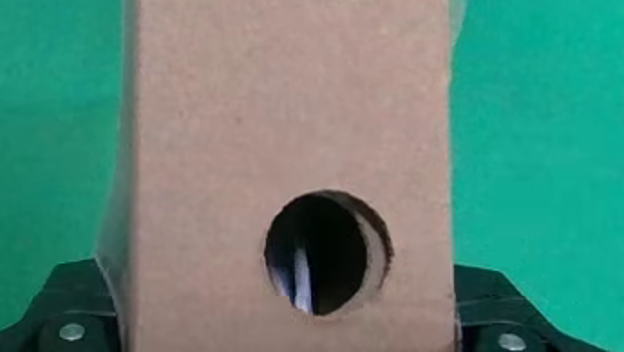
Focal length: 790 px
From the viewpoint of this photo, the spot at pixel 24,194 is 13.0 in away.
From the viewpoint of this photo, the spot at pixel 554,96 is 15.3 in away.
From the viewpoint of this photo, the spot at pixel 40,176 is 13.1 in away.
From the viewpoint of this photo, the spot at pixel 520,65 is 15.4 in away.
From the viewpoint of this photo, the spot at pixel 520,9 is 15.6 in away.
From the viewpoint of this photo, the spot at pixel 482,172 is 14.9 in away.
